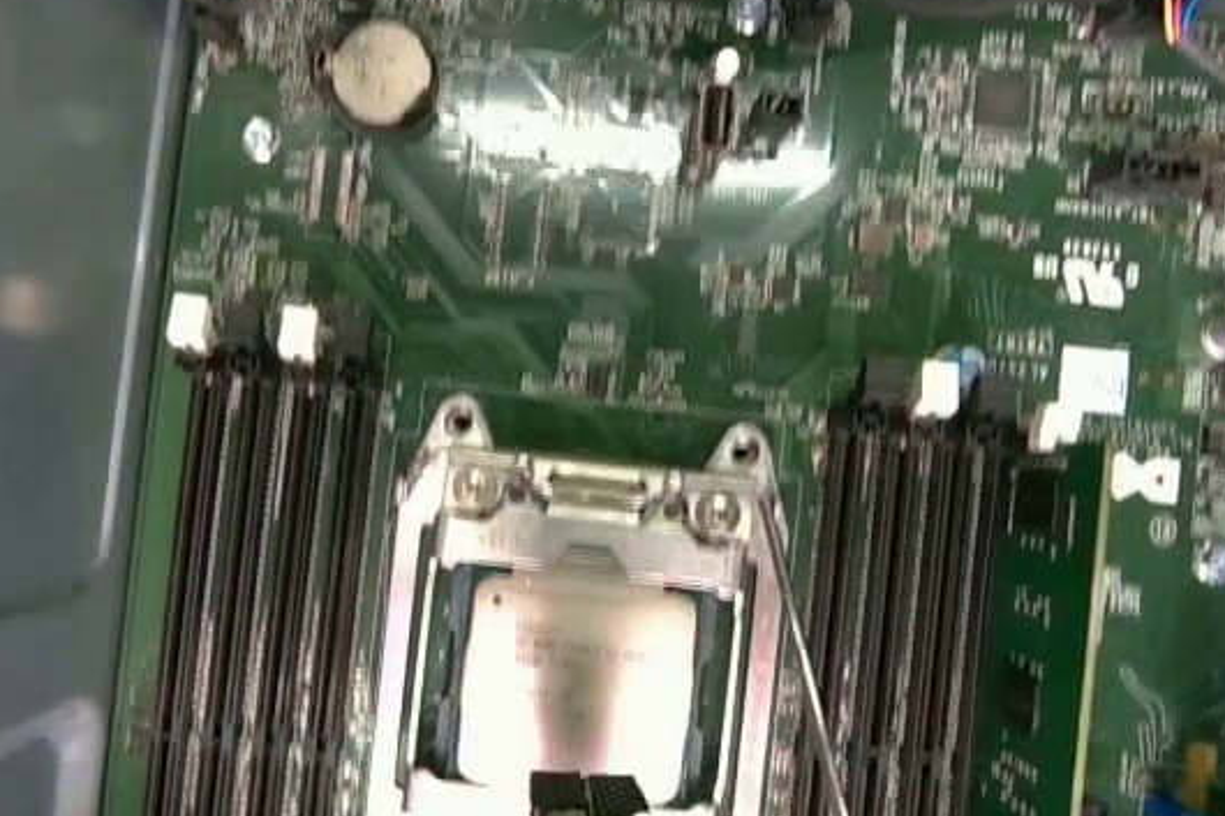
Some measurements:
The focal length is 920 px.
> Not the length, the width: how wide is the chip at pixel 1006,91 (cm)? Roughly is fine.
1 centimeter
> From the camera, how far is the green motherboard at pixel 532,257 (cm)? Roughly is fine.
18 centimeters
